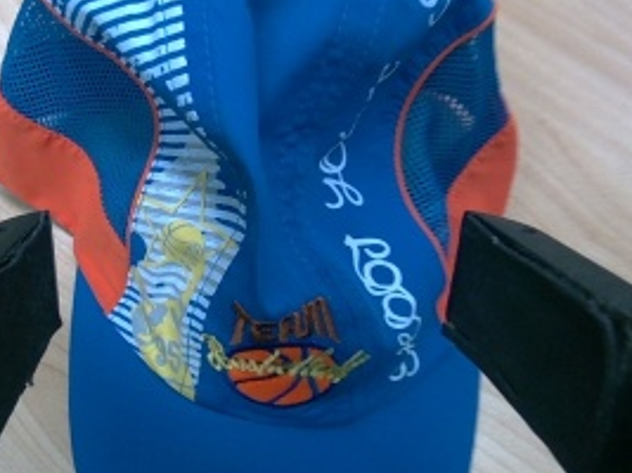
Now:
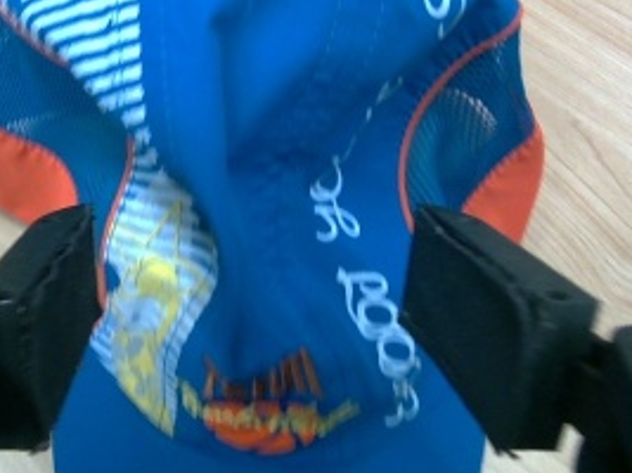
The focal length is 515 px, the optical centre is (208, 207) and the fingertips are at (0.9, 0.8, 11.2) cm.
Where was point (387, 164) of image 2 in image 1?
[384, 143]
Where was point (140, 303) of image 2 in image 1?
[166, 270]
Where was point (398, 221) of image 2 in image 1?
[395, 194]
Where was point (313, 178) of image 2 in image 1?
[322, 153]
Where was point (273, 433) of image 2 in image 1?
[293, 378]
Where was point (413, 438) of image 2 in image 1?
[416, 396]
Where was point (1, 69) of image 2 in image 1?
[35, 59]
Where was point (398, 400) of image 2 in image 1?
[401, 358]
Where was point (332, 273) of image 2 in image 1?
[341, 236]
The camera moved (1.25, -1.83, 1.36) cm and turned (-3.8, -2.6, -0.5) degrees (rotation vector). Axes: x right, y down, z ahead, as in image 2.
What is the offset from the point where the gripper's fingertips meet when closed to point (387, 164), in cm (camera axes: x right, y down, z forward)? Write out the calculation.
In image 1: (384, 143)
Lens distortion: small
Without the rotation = (384, 143) rotated by (3.8, 2.6, 0.5) degrees = (413, 108)
Parallax in y = 108 - 164 = -56 px
Pixels from centre = 108 - 207 = -99 px
Depth = (focal length * move down - pixels from centre * move ahead) / parallax = (515 * (-1.83) - (-99) * 1.36) / (-56) = (-942.45 - (-134.64)) / (-56) = -807.81 / (-56) = 14.4 cm
Right of the camera = (x - centre x) * depth / focal length = (387 - 208) * 14.4 / 515 = 5.0 cm
Down from the camera = (y - centre y) * depth / focal length = (164 - 207) * 14.4 / 515 = -1.2 cm
From the fingertips = (right, down, depth) - fingertips = (5.0, -1.2, 14.4) - (0.9, 0.8, 11.2) = (4.1, -2.0, 3.2) cm
Is that point where the fingertips would close? no
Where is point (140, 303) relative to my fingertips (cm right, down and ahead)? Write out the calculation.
In image 1: (166, 270)
Lens distortion: small
Without the rotation = (166, 270) rotated by (3.8, 2.6, 0.5) degrees = (189, 235)
Parallax in y = 235 - 303 = -68 px
Pixels from centre = 235 - 207 = 28 px
Depth = (focal length * move down - pixels from centre * move ahead) / parallax = (515 * (-1.83) - 28 * 1.36) / (-68) = (-942.45 - 38.08) / (-68) = -980.53 / (-68) = 14.4 cm
Right of the camera = (x - centre x) * depth / focal length = (140 - 208) * 14.4 / 515 = -1.9 cm
Down from the camera = (y - centre y) * depth / focal length = (303 - 207) * 14.4 / 515 = 2.7 cm
From the fingertips = (right, down, depth) - fingertips = (-1.9, 2.7, 14.4) - (0.9, 0.8, 11.2) = (-2.8, 1.9, 3.2) cm
Is that point where the fingertips would close? no
